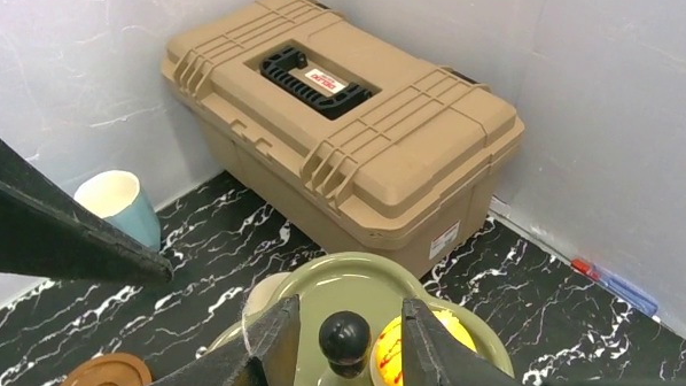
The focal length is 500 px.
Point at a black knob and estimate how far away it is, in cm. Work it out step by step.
Position in the image: (344, 330)
Opposite edges: (320, 344), (369, 344)
Span in pixels = 369 - 320 = 49 px
True span ≈ 2.6 cm
Depth = focal length × true span / span in pixels = 500 × 2.6 / 49 = 26.5 cm
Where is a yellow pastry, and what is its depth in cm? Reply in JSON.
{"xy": [389, 341], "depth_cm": 30.8}
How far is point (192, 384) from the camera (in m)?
0.083
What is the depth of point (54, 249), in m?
0.181
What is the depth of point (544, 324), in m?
0.623
